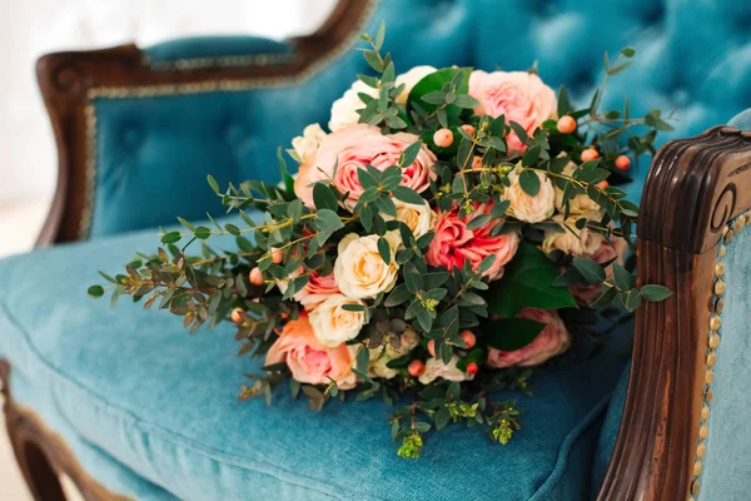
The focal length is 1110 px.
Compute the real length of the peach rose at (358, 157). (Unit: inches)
3.6

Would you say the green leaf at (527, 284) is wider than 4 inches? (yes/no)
No.

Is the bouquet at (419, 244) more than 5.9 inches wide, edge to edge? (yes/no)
Yes.

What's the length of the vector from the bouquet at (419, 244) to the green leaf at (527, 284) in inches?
3.6

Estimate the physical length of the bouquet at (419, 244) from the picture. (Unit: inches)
16.6

